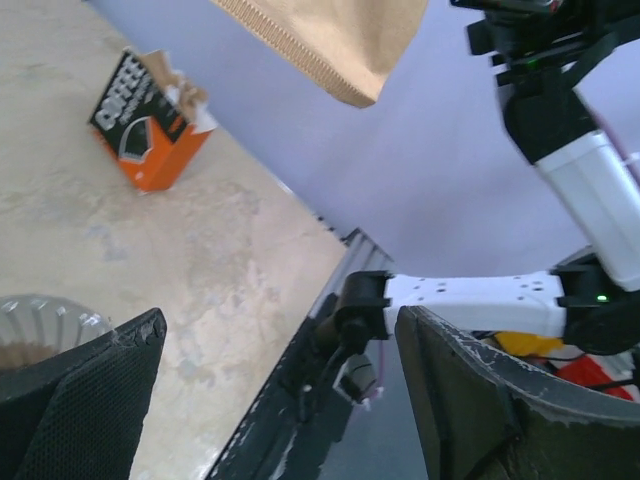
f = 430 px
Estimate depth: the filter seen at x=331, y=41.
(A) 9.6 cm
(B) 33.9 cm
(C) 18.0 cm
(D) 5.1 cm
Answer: (C) 18.0 cm
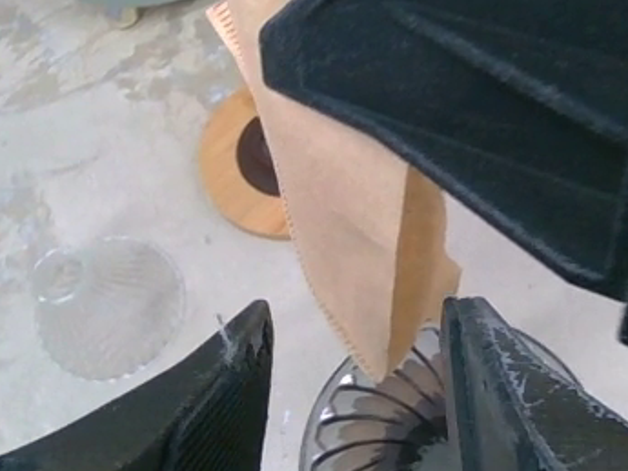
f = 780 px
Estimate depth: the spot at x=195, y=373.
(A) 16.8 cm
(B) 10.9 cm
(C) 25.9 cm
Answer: (B) 10.9 cm
